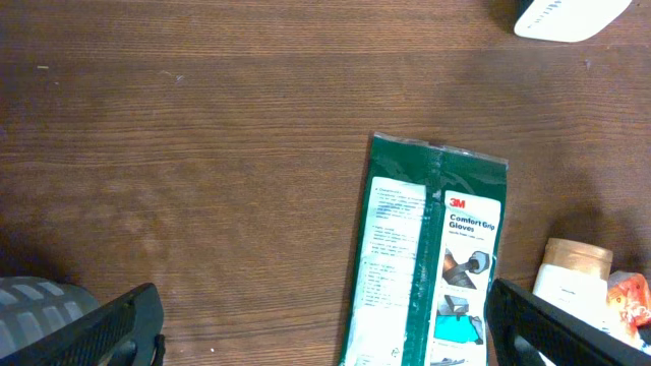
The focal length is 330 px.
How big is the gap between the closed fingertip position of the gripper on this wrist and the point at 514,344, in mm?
50

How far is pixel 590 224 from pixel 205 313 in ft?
1.288

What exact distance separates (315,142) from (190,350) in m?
0.220

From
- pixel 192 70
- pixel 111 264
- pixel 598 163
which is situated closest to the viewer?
pixel 111 264

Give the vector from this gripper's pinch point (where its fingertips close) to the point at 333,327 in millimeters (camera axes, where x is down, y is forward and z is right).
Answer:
(99, 208, 7)

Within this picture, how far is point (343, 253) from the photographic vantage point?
0.314 m

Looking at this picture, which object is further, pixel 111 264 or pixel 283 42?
pixel 283 42

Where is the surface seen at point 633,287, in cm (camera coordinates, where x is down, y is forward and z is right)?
(9.6, 30.3, 28.4)

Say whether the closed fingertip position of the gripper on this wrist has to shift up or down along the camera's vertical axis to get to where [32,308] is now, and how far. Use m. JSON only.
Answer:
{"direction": "down", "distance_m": 0.046}

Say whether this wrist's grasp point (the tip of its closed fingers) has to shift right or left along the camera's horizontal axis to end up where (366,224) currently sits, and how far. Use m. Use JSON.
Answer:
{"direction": "right", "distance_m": 0.039}

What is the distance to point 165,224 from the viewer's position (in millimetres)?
304

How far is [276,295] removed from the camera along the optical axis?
30.3 centimetres

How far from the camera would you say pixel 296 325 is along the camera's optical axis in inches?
11.84

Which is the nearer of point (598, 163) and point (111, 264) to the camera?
point (111, 264)

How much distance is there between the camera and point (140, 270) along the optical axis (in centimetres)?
29.6

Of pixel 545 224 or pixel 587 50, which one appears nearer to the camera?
pixel 545 224

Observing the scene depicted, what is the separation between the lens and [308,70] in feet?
1.103

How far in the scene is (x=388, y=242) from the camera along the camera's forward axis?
30.6cm

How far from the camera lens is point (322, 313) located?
0.998 ft

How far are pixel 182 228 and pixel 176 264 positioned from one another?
1.31 inches

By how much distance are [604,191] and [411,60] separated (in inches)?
9.75

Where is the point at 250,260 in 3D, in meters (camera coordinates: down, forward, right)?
(0.071, 0.305, -0.070)

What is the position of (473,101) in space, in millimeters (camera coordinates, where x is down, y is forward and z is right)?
(-87, 347, 155)

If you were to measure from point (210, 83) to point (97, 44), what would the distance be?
0.383ft

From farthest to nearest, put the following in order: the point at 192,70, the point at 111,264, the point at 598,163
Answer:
the point at 598,163 → the point at 192,70 → the point at 111,264

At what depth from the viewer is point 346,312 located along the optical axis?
0.306 meters

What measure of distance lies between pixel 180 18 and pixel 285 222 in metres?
0.232
